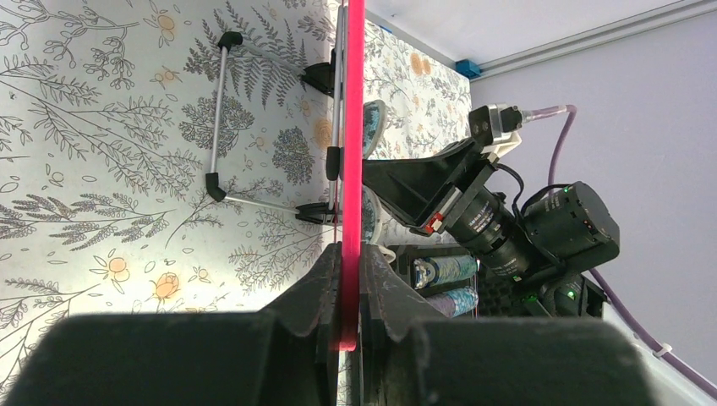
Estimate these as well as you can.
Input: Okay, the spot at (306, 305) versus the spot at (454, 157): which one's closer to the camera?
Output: Should be the spot at (306, 305).
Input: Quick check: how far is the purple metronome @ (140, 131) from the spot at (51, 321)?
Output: I don't see a purple metronome.
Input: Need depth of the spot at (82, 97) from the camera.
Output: The camera is 0.241m from the spot at (82, 97).
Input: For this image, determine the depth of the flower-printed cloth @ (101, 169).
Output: 0.246m or so.
